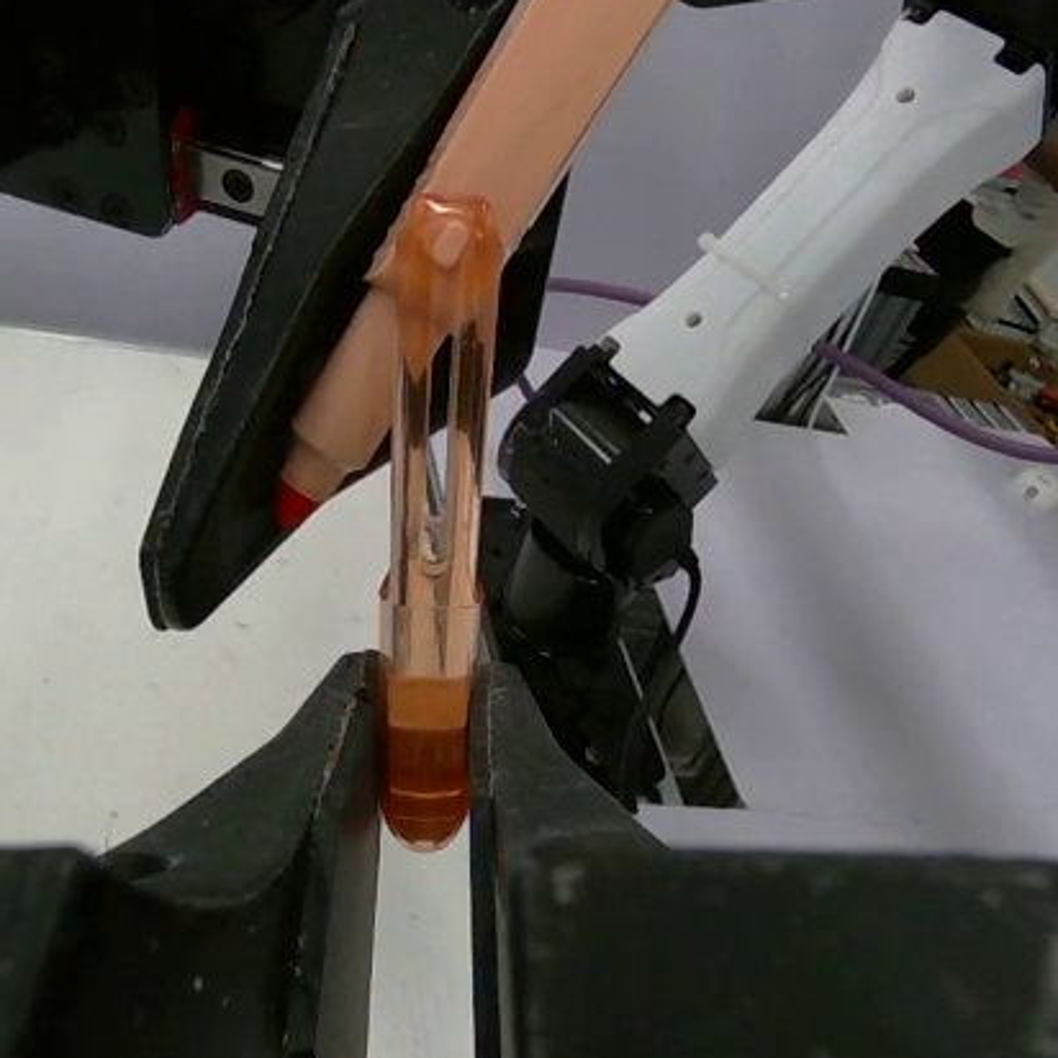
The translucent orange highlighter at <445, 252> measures 0.01m across.
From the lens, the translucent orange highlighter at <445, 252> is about 0.11m away.
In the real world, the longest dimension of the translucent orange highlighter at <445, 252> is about 0.08m.
